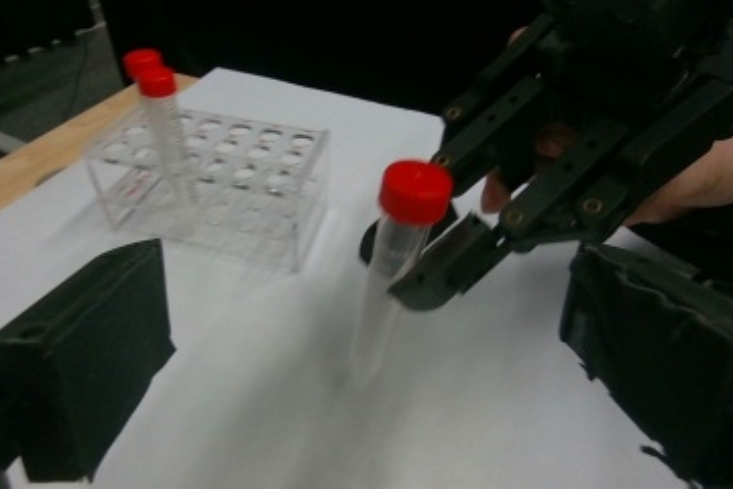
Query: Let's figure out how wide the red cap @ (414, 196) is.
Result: Close to 2 cm.
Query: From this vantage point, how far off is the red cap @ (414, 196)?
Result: 13 cm or so.
